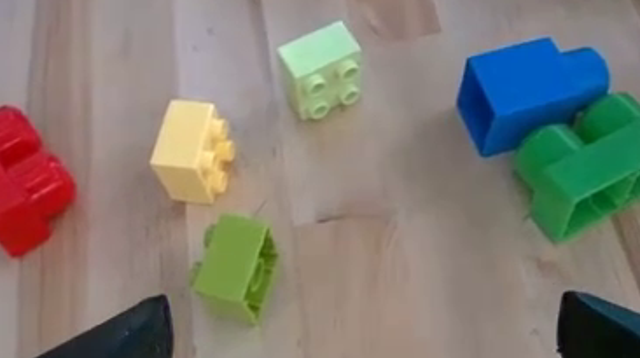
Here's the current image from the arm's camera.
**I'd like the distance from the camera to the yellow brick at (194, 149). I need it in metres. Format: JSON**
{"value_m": 0.228}

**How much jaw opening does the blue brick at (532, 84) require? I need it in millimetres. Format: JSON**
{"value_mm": 36}

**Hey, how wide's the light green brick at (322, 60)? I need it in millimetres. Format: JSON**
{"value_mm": 35}

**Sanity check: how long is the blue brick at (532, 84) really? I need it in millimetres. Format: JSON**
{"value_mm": 61}

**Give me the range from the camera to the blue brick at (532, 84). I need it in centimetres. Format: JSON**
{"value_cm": 23.1}

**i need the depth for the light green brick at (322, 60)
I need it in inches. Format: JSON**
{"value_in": 9.5}

